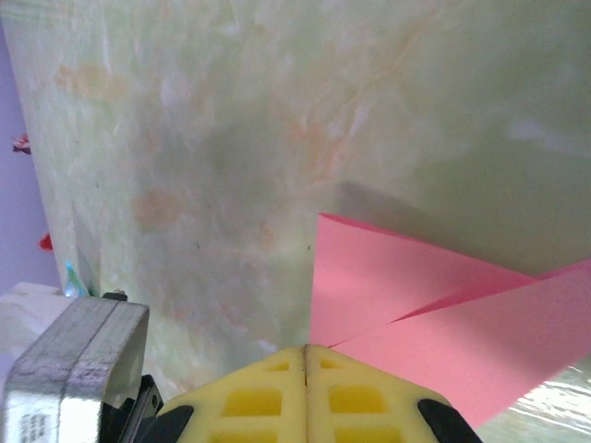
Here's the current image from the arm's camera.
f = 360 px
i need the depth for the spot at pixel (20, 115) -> 60.9 cm
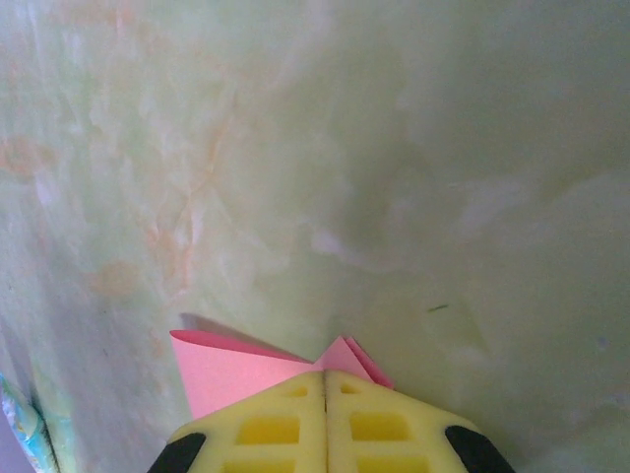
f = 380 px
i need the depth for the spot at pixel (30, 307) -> 28.7 cm
